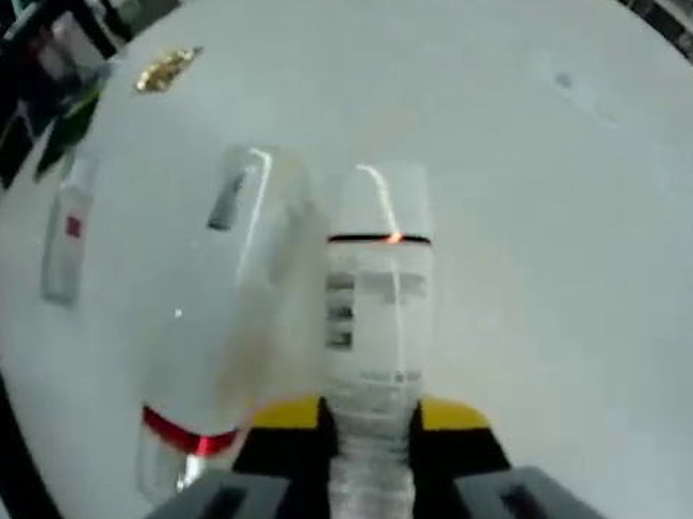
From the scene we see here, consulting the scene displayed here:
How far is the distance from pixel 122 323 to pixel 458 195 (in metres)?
0.209

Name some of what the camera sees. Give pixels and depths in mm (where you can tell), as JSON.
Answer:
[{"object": "white table", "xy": [606, 209], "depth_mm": 138}, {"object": "clear skincare bottle", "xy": [376, 312]}]

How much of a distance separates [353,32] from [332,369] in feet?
0.814

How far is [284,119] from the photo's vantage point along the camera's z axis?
177 mm

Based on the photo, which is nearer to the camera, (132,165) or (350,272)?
(350,272)

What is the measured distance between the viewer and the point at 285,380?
0.428 ft

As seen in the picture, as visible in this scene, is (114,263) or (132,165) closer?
(114,263)

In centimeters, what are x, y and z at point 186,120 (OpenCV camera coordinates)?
(-12.2, -10.3, 19.0)

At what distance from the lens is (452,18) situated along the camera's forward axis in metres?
0.206

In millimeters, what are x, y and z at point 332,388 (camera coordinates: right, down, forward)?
(-6, 46, 103)

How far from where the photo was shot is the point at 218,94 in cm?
19.4

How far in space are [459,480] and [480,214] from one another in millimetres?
124

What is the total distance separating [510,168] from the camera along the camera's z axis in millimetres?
152

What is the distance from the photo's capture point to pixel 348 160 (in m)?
0.161

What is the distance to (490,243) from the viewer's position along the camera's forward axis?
140 mm

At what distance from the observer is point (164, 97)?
0.206 meters

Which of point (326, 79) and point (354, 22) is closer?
point (326, 79)

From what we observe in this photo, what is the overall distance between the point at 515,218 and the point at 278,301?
0.419 feet
